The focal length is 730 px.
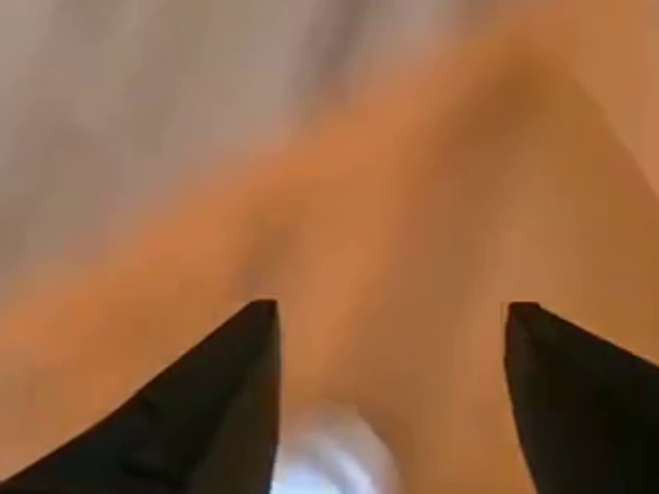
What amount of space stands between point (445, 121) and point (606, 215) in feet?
0.213

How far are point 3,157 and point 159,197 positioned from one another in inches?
2.68

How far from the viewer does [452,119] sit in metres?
0.260

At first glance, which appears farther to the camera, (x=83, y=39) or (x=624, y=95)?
(x=83, y=39)

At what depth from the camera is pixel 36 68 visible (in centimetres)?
28.6

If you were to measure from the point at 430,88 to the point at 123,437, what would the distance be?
0.708 feet

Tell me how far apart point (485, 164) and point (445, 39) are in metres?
0.049

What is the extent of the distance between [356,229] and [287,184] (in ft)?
0.100

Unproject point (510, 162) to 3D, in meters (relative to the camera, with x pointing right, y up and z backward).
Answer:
(0.064, 0.030, -0.256)

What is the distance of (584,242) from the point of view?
0.825ft

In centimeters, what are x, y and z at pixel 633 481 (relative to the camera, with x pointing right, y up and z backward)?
(3.0, -2.3, -7.1)

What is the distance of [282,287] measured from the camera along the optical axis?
26.6cm

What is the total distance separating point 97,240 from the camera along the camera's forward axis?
0.908ft

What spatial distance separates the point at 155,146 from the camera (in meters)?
0.275

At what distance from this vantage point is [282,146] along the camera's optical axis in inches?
10.56

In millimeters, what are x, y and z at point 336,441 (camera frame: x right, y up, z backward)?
(2, -59, -223)

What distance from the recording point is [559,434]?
8.8cm

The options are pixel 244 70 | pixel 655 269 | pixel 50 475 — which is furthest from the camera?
pixel 244 70

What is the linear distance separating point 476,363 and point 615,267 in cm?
5.8

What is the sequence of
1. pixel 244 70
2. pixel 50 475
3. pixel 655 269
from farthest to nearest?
1. pixel 244 70
2. pixel 655 269
3. pixel 50 475

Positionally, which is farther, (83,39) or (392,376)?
(83,39)

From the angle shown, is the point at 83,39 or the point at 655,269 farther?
the point at 83,39

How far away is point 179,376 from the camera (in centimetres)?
8.1
